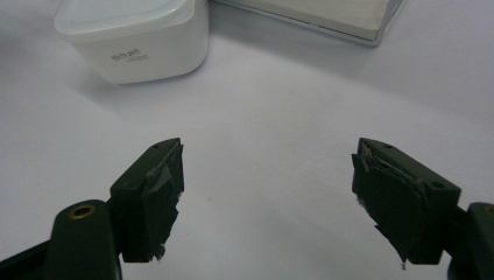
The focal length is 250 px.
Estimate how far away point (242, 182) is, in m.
0.170
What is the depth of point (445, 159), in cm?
15.8
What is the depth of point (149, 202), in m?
0.070
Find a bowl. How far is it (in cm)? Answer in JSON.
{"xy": [138, 37], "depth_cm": 18.5}
